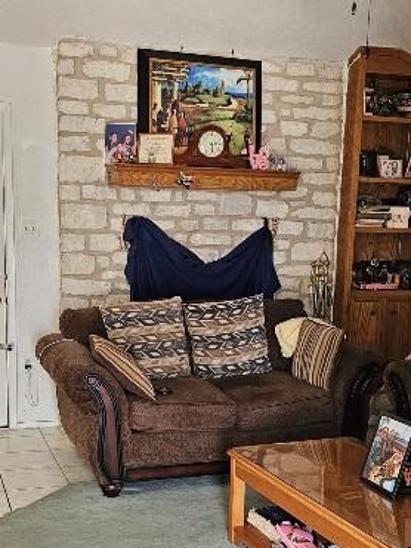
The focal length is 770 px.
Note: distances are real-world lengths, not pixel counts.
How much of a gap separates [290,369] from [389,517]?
2219 millimetres

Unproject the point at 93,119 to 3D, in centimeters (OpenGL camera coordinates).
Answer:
(-69, 95, -486)

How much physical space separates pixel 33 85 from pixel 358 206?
2.33 metres

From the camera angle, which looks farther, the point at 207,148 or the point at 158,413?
the point at 207,148

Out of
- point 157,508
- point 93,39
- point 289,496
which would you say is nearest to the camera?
point 289,496

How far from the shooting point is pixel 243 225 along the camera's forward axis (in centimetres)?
524

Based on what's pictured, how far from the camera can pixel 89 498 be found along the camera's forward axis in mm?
3592

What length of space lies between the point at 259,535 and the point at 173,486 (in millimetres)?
880

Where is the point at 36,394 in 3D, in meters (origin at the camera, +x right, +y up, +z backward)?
(-1.09, -0.78, -4.87)

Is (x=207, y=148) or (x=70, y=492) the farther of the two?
(x=207, y=148)

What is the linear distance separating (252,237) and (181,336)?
1133 millimetres

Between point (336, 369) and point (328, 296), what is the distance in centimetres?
124

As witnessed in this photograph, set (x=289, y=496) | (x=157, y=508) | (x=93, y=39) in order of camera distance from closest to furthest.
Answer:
(x=289, y=496) < (x=157, y=508) < (x=93, y=39)

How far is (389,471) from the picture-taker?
2.59 metres

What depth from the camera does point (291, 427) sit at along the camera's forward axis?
3999 mm

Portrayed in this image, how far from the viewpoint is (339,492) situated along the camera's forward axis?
8.52 feet

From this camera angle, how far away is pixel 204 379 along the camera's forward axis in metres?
4.28

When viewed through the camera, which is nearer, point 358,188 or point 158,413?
point 158,413

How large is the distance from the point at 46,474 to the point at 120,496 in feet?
1.71

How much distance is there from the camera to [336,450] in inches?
123

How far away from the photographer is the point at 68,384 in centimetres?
365

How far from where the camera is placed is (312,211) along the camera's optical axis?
542cm

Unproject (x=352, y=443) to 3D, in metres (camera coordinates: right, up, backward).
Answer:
(0.63, -0.73, -3.26)
